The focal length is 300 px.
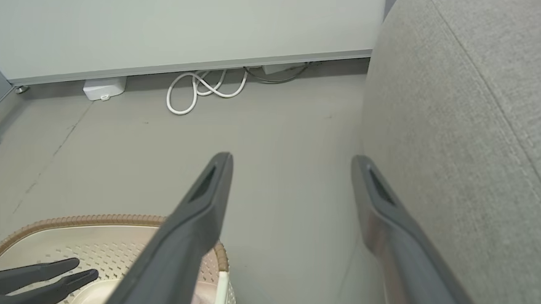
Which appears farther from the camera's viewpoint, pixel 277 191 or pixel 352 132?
pixel 352 132

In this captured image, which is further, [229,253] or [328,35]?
[328,35]

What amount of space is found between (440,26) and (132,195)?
0.559 m

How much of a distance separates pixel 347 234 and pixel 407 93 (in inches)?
11.44

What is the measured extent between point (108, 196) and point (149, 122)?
0.658 ft

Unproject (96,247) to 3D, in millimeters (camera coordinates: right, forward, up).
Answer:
(-220, 395, -121)

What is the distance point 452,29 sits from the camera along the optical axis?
8.53 inches

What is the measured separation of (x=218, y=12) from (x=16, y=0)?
409 mm

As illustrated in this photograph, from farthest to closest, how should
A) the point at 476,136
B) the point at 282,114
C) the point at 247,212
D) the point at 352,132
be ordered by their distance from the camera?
the point at 282,114
the point at 352,132
the point at 247,212
the point at 476,136

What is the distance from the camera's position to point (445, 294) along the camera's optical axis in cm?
5.8

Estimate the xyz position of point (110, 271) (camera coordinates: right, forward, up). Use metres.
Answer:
(-0.224, 0.435, -0.167)

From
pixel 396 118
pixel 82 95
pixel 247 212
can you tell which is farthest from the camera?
pixel 82 95

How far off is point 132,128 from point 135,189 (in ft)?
0.592

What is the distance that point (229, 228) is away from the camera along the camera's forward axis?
19.90 inches

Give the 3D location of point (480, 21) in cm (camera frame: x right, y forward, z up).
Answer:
(15.2, 20.3, 9.5)

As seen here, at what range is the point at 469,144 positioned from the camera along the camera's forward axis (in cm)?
16.4

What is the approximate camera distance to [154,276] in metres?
0.066

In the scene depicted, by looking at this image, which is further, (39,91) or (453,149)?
(39,91)

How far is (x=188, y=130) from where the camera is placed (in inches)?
26.65

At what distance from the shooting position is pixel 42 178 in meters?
0.640

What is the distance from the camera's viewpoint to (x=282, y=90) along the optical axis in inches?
28.65

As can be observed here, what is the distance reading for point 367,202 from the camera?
82mm

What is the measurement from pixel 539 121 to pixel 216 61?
0.653 m
